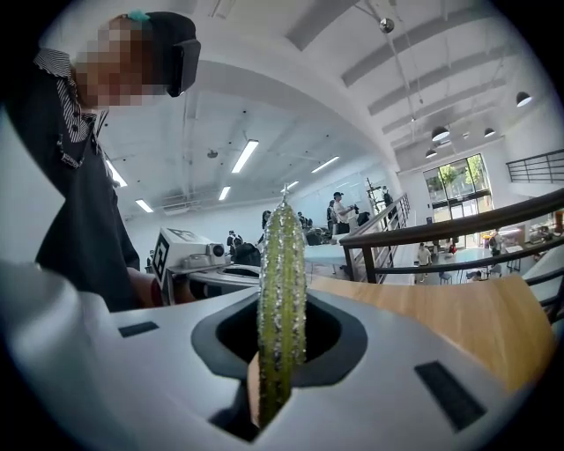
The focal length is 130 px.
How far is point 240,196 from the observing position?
5.52 metres

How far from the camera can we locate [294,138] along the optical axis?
3.56m

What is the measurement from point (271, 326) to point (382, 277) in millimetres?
2020

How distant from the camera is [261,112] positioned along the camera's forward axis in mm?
2286

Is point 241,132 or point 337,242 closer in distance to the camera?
point 337,242

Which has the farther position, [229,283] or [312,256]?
[312,256]

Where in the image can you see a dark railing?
(458,225)

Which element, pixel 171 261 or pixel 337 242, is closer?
pixel 171 261

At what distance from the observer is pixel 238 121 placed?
2.31 meters

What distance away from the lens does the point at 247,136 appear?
2892 mm

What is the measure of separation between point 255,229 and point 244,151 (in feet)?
12.45

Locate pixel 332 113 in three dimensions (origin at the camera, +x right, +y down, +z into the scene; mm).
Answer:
(487, -1080, 1074)

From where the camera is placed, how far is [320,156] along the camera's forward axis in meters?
4.69

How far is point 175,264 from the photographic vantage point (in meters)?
0.13

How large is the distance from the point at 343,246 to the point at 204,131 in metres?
3.14

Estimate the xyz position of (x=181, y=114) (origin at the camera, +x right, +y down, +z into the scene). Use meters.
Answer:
(-1.673, -1.734, 1.473)

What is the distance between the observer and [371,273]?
0.74 metres

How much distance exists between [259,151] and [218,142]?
1.28 meters
